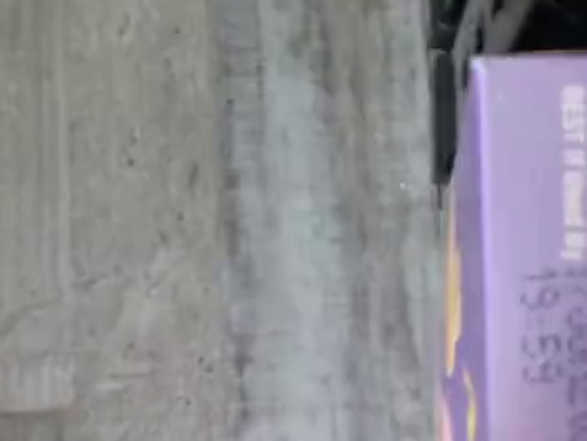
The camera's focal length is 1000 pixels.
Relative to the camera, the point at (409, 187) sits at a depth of 397 mm.
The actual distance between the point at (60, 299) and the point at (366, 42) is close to 156 mm.
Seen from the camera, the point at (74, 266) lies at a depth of 398 mm.
